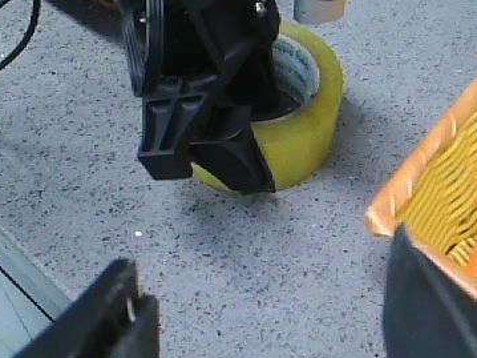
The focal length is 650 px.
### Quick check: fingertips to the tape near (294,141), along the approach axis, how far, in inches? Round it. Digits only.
10

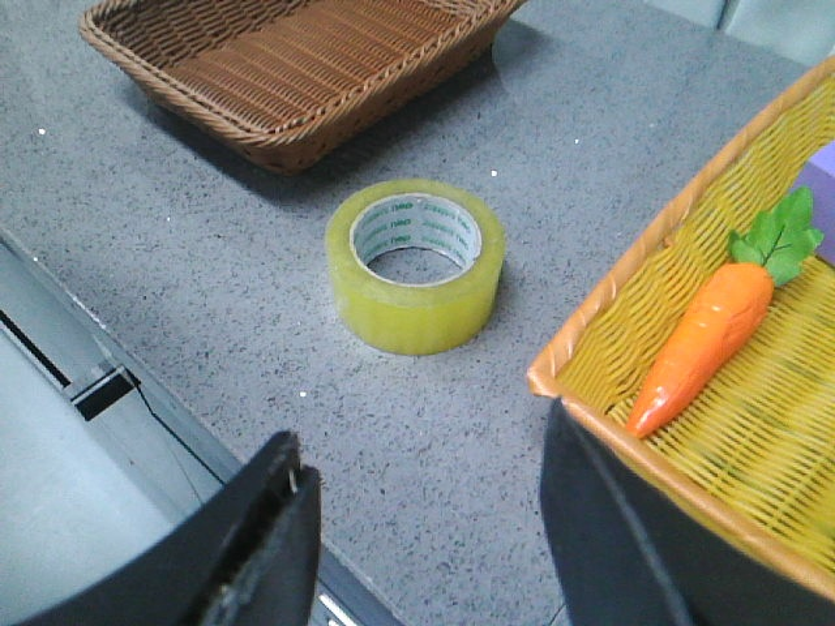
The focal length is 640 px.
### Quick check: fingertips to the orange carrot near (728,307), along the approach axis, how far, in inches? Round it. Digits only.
10

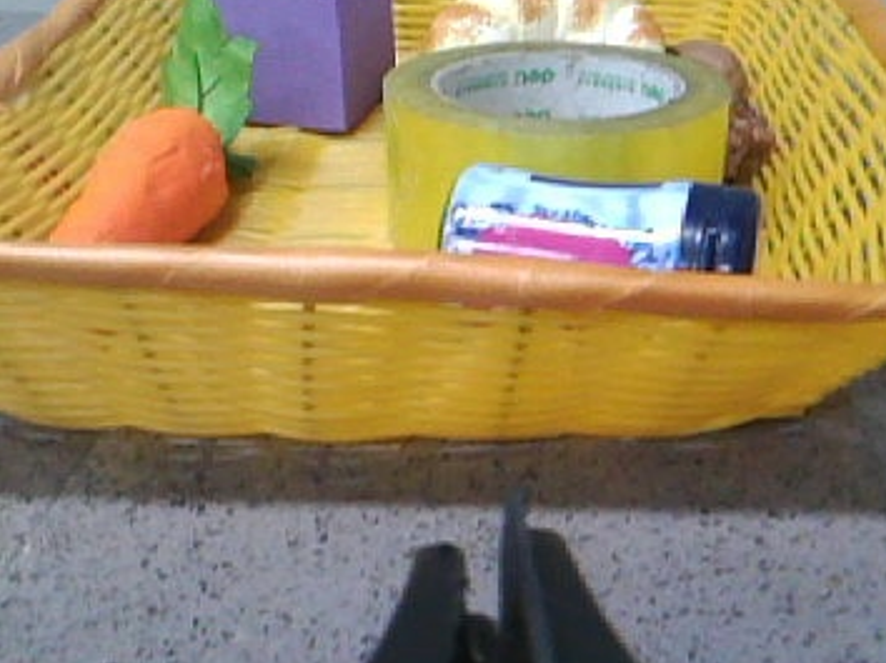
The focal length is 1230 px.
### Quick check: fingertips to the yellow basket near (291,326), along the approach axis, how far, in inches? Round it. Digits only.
6

